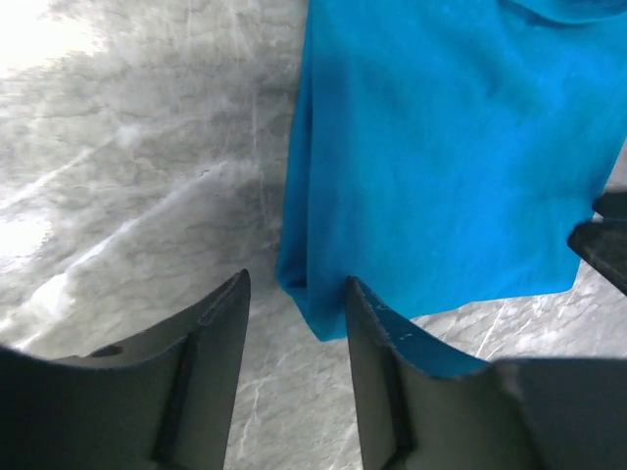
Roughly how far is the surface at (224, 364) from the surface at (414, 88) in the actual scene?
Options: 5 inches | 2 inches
5 inches
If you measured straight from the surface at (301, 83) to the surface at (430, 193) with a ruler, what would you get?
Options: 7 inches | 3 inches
3 inches
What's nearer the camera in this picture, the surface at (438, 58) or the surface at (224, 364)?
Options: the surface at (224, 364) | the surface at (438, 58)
the surface at (224, 364)
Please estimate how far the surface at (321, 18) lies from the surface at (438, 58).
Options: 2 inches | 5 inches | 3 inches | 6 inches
2 inches
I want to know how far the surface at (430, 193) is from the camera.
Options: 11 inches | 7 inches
7 inches
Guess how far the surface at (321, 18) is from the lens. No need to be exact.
6 inches
